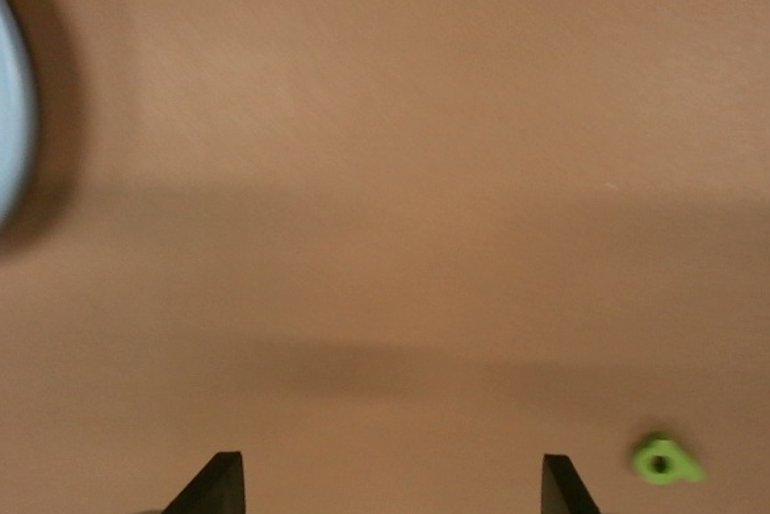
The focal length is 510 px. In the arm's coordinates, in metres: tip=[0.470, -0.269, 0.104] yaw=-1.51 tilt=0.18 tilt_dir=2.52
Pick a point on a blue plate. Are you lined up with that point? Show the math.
Blue plate: at (19, 141)
Going straight down, the gripper lands at: (428, 360)
Offset right in the image ≈ -0.191 m
Offset up in the image ≈ 0.117 m
Image right, in the arm's axes = (cos(yaw), sin(yaw)) = (cos(-1.51), sin(-1.51)) = (0.061, -0.998)
Image up, in the arm's axes = (-sin(yaw), cos(yaw)) = (0.998, 0.061)
Move = offset right × image right + offset up × image up = -0.191 × (0.061, -0.998) + 0.117 × (0.998, 0.061) = (0.105, 0.198) m
Goal = tip + move = (0.470, -0.269) + (0.105, 0.198) = (0.575, -0.071) m
Length of the move = √(0.105² + 0.198²) = 0.224 m
Lined up (within 0.02 m)? 0.224 ≥ 0.02, so no
